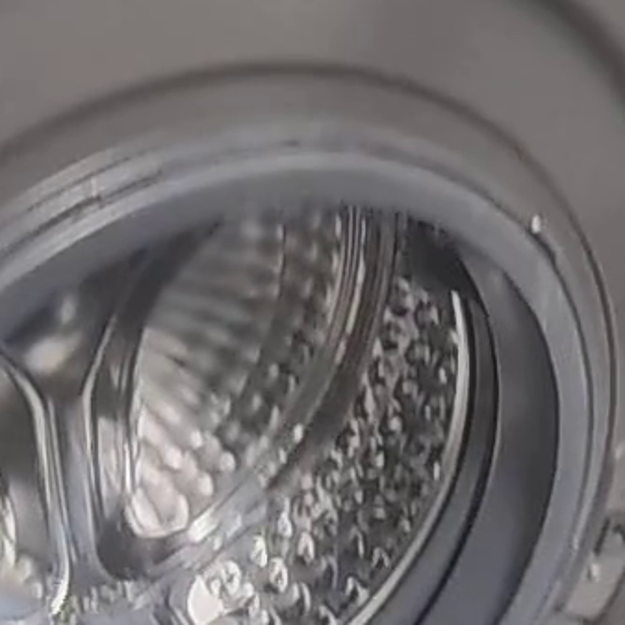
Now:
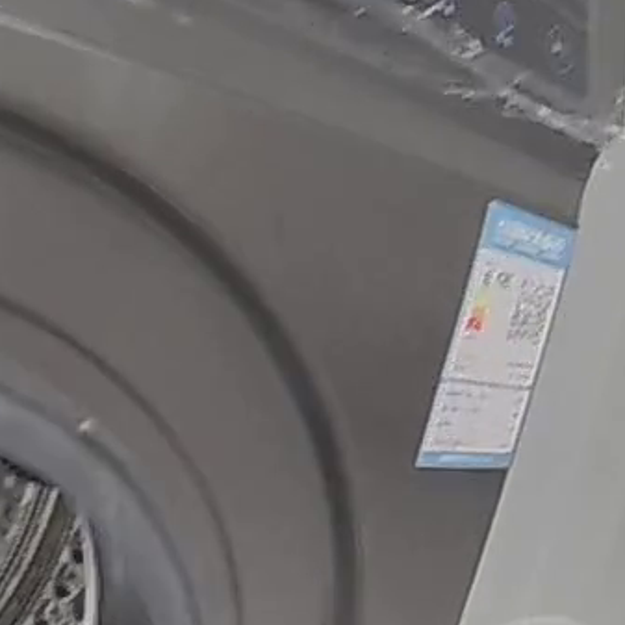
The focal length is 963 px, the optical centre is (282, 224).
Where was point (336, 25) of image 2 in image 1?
out of view
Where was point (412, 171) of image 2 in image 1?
out of view
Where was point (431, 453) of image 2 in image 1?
out of view
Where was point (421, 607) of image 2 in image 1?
out of view
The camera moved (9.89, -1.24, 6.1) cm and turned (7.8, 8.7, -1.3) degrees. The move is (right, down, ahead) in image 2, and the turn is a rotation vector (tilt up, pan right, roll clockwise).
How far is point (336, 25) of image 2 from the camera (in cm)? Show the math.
Same point in image 1: out of view, so can't triangulate
Depth by eye ≈ 30.6 cm
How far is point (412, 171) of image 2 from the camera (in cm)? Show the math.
Same point in image 1: out of view, so can't triangulate
Depth by eye ≈ 34.5 cm
